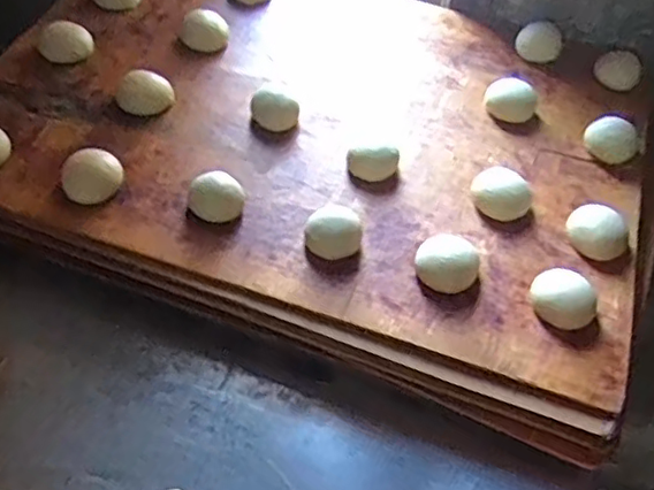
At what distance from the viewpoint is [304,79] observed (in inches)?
25.99

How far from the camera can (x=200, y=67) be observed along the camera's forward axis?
2.231 feet

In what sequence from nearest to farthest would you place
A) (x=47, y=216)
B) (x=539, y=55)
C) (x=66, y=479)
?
(x=66, y=479) → (x=47, y=216) → (x=539, y=55)

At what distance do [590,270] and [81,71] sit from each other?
19.26 inches

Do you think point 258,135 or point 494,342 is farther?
point 258,135

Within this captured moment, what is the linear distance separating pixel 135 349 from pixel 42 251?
0.389ft

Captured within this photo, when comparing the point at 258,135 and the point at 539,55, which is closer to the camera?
the point at 258,135

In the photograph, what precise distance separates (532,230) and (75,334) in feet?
1.234

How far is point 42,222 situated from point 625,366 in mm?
459

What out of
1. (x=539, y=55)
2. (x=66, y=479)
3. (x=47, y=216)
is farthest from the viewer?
(x=539, y=55)

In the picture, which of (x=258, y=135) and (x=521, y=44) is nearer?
(x=258, y=135)

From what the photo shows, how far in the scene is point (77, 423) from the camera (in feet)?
1.593

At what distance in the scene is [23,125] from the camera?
0.600 meters

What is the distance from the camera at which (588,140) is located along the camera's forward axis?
630 millimetres

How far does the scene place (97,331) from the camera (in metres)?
0.525

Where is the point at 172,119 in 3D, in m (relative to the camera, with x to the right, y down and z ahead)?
(-0.141, -0.115, 0.622)

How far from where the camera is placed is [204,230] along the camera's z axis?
1.776 ft

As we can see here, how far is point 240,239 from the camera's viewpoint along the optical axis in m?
0.537

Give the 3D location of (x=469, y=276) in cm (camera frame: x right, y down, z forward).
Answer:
(10.7, 2.4, 51.8)

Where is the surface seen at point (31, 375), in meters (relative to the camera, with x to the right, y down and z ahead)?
(-0.221, 0.098, 0.510)

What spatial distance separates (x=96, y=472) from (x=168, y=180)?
23.8cm

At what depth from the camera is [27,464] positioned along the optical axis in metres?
0.468

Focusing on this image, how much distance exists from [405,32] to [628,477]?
994 millimetres
